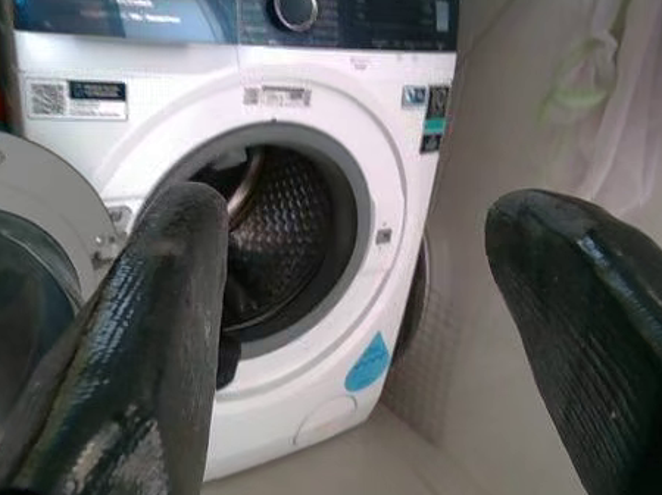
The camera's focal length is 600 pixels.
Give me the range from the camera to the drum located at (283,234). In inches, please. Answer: About 34.3 in
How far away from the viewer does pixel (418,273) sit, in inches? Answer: About 39.7 in
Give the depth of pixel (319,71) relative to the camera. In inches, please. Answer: About 27.2 in
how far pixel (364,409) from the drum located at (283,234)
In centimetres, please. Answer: About 37.4 cm
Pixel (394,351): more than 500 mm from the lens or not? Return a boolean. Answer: True
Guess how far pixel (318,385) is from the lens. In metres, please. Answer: About 0.936 m
